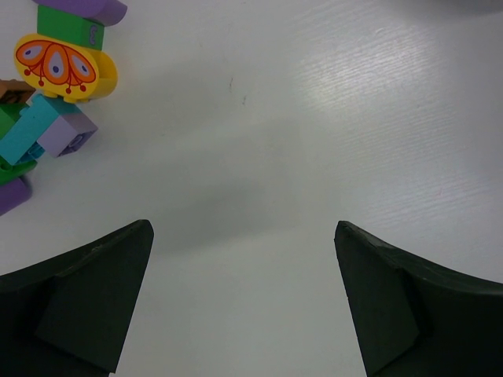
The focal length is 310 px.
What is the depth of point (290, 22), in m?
0.236
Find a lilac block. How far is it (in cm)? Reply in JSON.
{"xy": [71, 129], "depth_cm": 23.8}
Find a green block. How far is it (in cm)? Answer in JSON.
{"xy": [60, 25], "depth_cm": 21.4}
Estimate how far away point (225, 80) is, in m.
0.251
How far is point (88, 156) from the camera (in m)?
0.276
